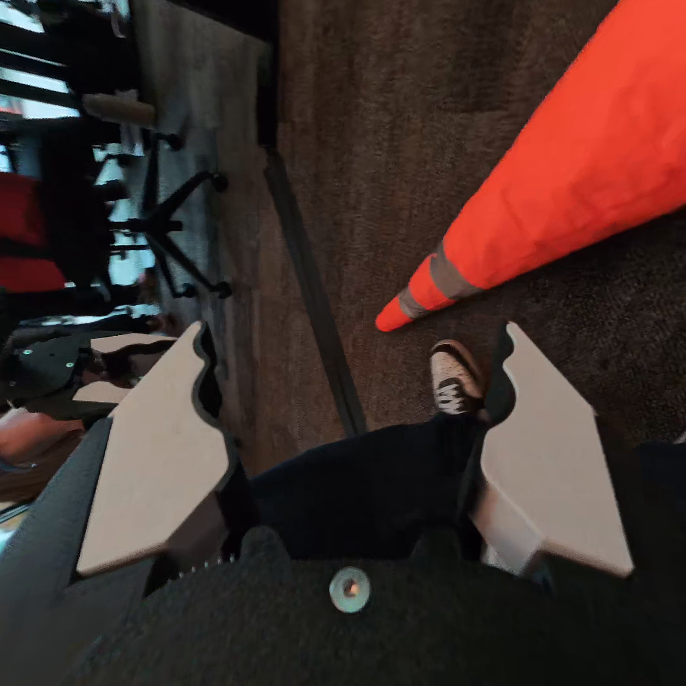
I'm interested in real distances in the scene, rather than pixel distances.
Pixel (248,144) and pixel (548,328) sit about 1.02 m from each other.
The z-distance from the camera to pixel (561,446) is 0.07 m.
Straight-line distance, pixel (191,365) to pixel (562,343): 0.63 m.
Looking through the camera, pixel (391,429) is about 0.36 m away.
